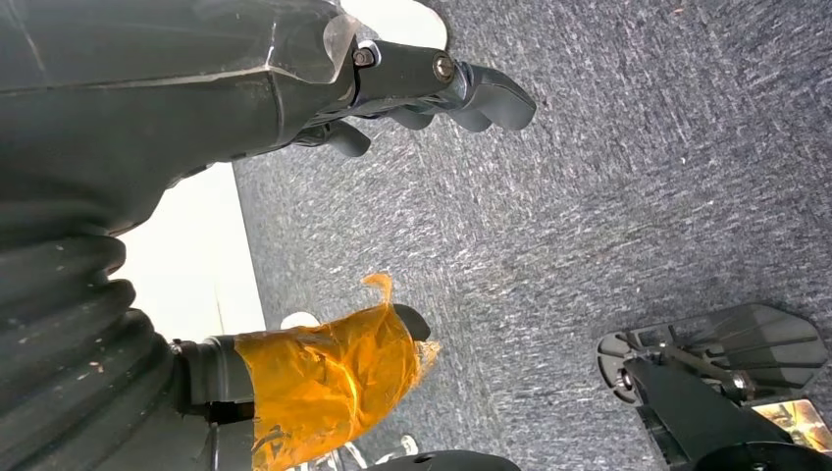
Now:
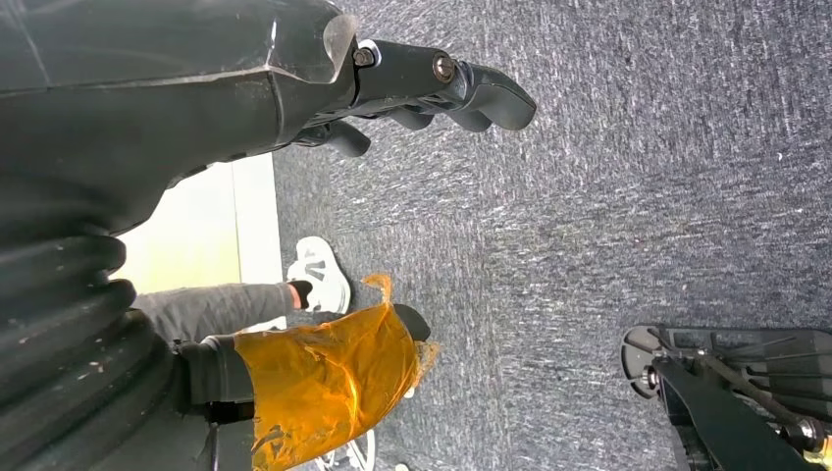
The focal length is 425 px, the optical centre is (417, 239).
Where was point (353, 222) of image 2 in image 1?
[333, 291]
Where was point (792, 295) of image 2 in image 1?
[726, 277]
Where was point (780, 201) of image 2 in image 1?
[694, 198]
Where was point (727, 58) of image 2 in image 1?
[621, 88]
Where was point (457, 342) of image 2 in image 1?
[450, 389]
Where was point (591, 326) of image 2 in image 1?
[567, 345]
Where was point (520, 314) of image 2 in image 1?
[502, 348]
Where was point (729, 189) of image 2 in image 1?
[652, 195]
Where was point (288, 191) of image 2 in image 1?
[268, 274]
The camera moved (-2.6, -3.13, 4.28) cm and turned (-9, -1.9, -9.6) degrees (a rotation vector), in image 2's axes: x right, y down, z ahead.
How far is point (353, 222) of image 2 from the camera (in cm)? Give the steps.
Same point in image 1: (333, 291)
Lens distortion: small
Corrected for the turn = (333, 291) rotated by (9, 1.9, 9.6) degrees = (346, 211)
Parallax in y = 211 − 222 = -11 px
Pixels from centre = 211 − 239 = -28 px
Depth = (focal length × move down − pixels from centre × move ahead) / parallax = (425 × (-3.13) − (-28) × 4.28) / (-11) = (-1330.25 − (-119.84)) / (-11) = -1210.41 / (-11) = 110.0 cm
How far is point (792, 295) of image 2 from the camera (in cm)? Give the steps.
Same point in image 1: (726, 277)
Lens distortion: small
Corrected for the turn = (726, 277) rotated by (9, 1.9, 9.6) degrees = (739, 263)
Parallax in x = 739 − 792 = -53 px
Pixels from centre = 739 − 417 = 322 px
Depth = (focal length × move right − pixels from centre × move ahead) / parallax = (425 × (-2.6) − 322 × 4.28) / (-53) = (-1105 − 1378.16) / (-53) = -2483.16 / (-53) = 46.9 cm
